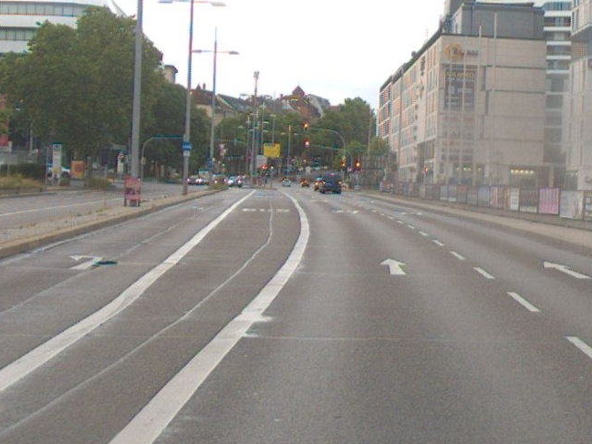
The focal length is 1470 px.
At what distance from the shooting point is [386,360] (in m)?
13.2

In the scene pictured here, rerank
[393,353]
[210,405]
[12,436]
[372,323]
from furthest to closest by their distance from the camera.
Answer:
1. [372,323]
2. [393,353]
3. [210,405]
4. [12,436]

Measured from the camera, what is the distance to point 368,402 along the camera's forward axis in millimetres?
10560

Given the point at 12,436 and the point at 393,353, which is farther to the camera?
the point at 393,353

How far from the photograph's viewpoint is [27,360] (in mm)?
13016

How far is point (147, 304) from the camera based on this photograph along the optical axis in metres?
19.0

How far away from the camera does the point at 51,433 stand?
9250 millimetres

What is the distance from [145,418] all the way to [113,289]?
11.5 metres

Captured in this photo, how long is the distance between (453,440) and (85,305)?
10320mm

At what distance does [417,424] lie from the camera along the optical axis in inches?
380

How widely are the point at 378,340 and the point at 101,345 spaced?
2.72m

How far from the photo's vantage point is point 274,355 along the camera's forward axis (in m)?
13.5

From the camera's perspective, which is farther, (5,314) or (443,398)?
(5,314)

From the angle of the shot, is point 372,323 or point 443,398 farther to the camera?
point 372,323

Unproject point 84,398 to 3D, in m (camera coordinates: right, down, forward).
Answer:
(-1.52, 1.21, 10.86)

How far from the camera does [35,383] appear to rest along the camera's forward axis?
1164 centimetres

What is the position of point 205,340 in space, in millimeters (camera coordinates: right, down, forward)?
(-880, 1111, 14726)

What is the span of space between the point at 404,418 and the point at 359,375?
2135mm

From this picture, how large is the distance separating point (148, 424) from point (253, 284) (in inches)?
525

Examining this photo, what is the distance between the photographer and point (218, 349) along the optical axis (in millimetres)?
13789

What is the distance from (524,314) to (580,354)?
4.47 metres

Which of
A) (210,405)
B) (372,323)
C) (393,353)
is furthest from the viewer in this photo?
(372,323)

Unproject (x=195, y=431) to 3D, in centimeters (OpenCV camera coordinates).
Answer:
(-62, 125, 936)
